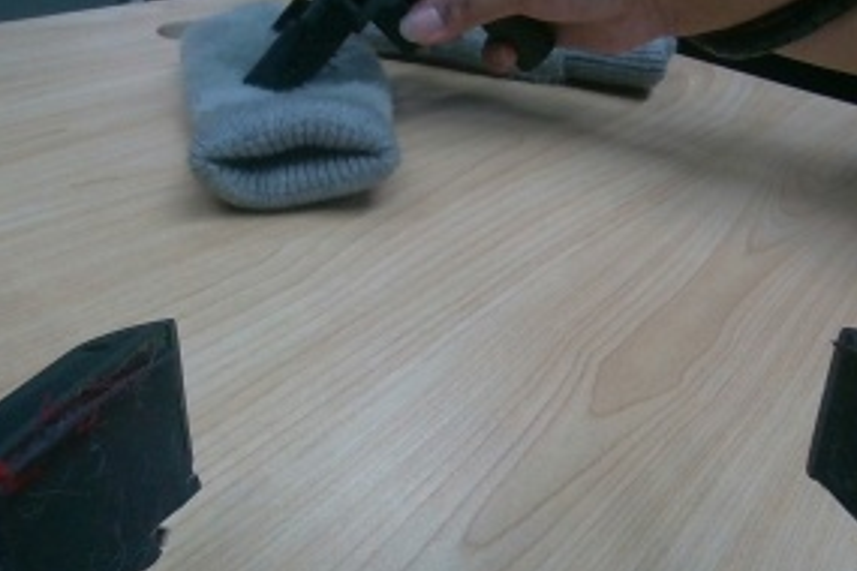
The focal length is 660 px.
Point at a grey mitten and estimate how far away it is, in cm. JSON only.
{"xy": [296, 148], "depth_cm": 25.6}
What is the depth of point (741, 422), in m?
0.191
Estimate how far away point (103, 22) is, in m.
0.450
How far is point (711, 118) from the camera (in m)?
0.392
